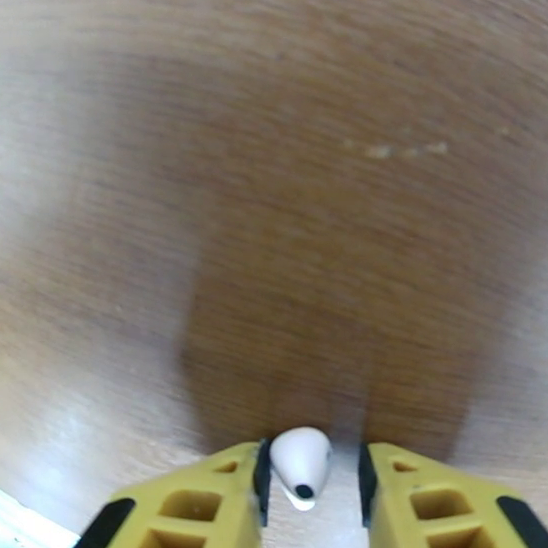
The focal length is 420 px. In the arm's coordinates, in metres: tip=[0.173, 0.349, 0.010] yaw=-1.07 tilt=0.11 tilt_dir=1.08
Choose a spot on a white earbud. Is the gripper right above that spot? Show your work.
White earbud: pixel (301, 450)
Going straight down, the gripper lands at: (331, 457)
Gap right in the image ≈ -0.005 m
Gap up in the image ≈ 0.009 m
Image right, in the arm's axes = (cos(yaw), sin(yaw)) = (cos(-1.07), sin(-1.07)) = (0.480, -0.877)
Image up, in the arm's axes = (-sin(yaw), cos(yaw)) = (0.877, 0.480)
Move = gap right × image right + gap up × image up = -0.005 × (0.480, -0.877) + 0.009 × (0.877, 0.480) = (0.005, 0.009) m
Target = tip + move = (0.173, 0.349) + (0.005, 0.009) = (0.178, 0.358) m
Length of the move = √(0.005² + 0.009²) = 0.010 m
Lined up (within 0.02 m)? 0.010 < 0.02, so yes
